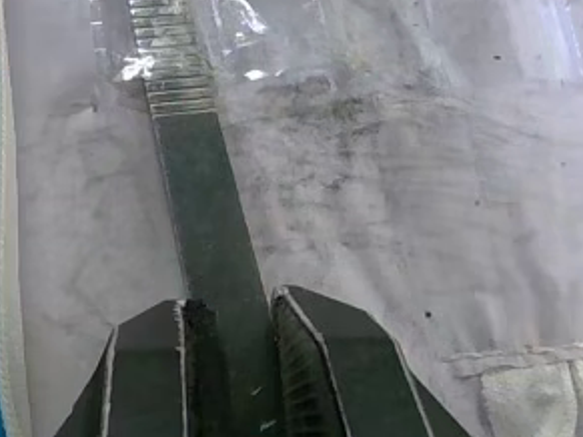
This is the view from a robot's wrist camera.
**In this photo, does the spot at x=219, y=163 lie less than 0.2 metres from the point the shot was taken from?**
Yep

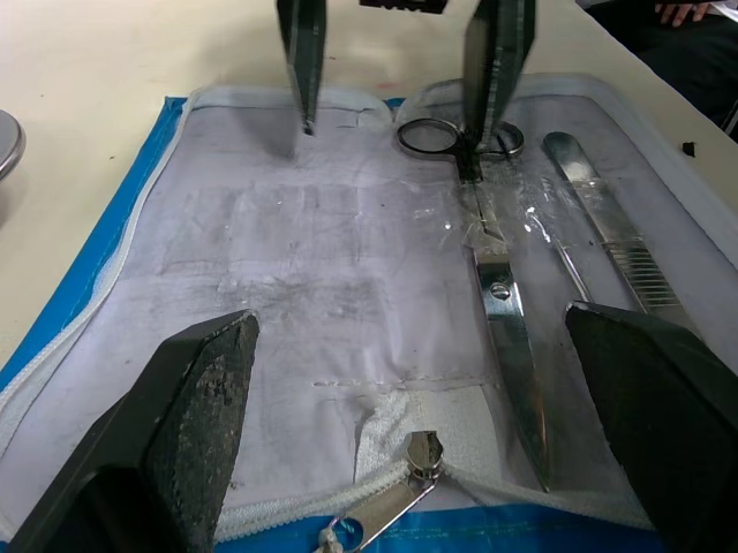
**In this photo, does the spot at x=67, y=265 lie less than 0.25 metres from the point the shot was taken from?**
Yep

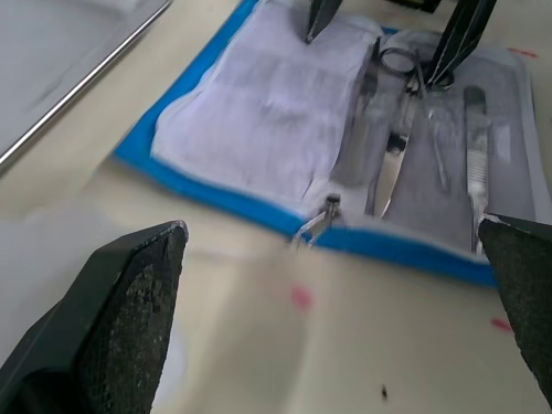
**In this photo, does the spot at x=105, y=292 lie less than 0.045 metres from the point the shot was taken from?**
Nope

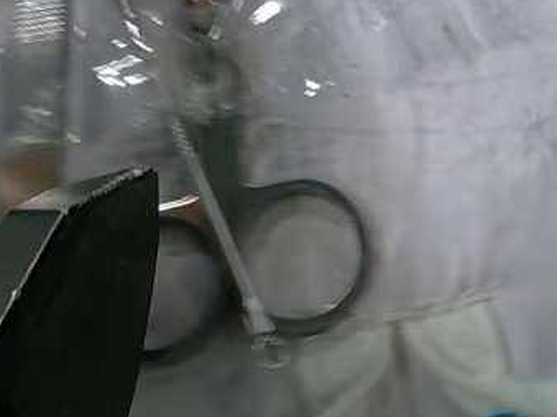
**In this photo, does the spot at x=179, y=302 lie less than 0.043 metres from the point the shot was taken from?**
Nope

